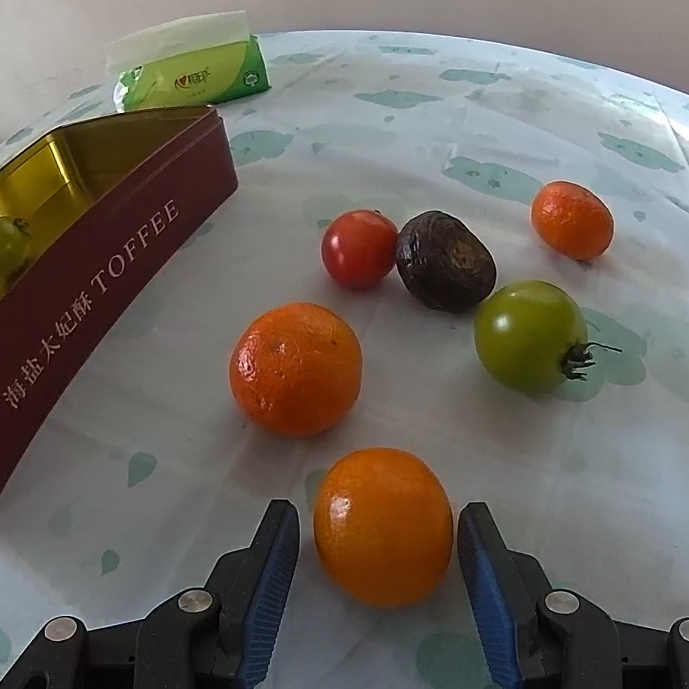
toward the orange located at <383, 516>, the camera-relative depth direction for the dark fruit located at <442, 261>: closer
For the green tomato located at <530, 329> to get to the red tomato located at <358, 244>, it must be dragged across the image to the left.
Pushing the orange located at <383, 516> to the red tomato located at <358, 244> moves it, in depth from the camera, farther
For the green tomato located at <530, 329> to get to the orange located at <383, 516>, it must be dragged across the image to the left.
